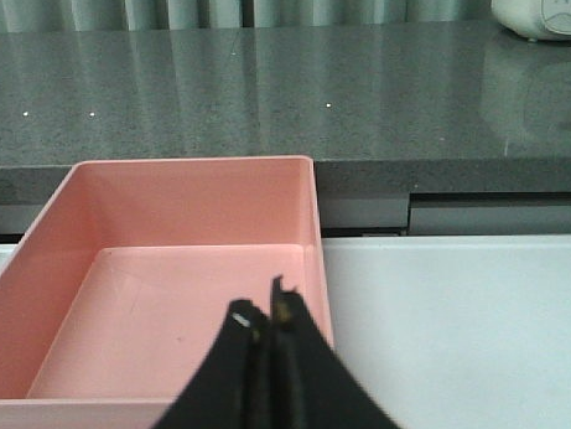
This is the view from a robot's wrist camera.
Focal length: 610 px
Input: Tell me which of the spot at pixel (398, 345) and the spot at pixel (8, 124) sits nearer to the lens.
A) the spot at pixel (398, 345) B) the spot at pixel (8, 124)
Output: A
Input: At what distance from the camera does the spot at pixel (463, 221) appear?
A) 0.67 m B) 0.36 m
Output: A
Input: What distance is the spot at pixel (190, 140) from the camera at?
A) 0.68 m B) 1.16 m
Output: A
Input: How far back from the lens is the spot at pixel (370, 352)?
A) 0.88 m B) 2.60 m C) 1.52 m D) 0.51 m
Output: D
